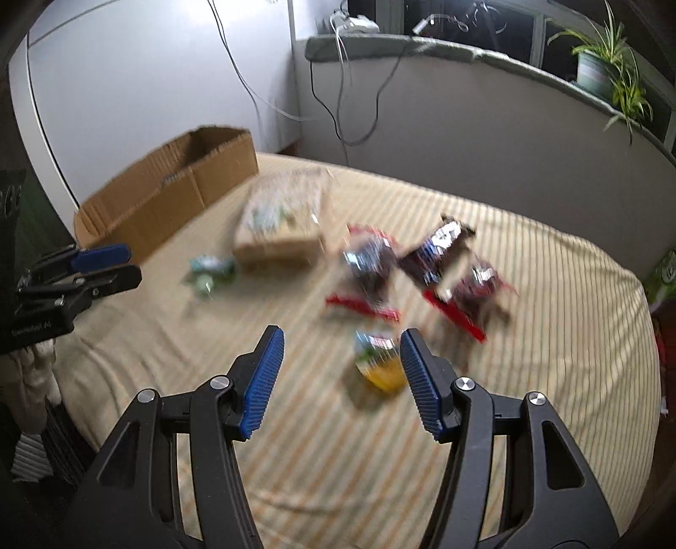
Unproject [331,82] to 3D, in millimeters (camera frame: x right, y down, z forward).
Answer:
(-21, -471, 546)

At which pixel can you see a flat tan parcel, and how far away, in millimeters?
(281,224), 212 millimeters

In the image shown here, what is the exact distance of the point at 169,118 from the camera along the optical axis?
1.183ft

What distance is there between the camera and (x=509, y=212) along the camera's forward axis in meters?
0.544

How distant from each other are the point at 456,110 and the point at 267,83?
46.0 cm

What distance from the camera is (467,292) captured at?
162mm

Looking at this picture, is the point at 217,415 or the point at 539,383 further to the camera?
the point at 539,383

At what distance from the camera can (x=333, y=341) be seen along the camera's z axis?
0.179 metres

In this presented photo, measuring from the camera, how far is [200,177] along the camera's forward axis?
0.259 m

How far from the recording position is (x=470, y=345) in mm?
167

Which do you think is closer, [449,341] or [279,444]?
[279,444]

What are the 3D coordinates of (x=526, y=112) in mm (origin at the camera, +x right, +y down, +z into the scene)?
(389, -322, 366)

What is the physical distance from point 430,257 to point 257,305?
14.6 cm

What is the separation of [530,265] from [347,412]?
8.53 inches

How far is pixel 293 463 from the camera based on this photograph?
122mm

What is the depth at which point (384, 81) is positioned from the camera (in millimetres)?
488

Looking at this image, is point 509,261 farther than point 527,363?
Yes

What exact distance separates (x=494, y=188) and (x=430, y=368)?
0.608m
